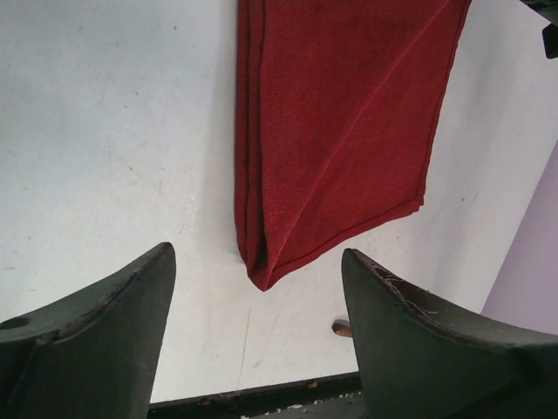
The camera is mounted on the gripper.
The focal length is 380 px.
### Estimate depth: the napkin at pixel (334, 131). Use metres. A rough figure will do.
About 0.27 metres

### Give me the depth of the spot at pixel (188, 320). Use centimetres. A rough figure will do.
About 24 centimetres

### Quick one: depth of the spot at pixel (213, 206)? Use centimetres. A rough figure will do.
About 23 centimetres

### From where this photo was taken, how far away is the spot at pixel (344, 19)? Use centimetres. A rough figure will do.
About 25 centimetres

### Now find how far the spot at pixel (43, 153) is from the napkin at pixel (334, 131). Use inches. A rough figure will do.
About 7 inches

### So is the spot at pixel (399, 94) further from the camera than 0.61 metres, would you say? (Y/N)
N

